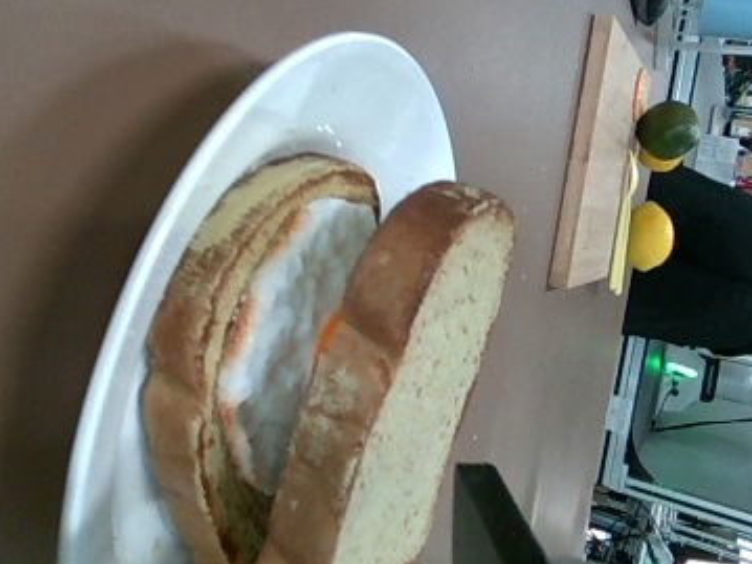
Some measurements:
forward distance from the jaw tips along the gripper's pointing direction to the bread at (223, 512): 4 cm
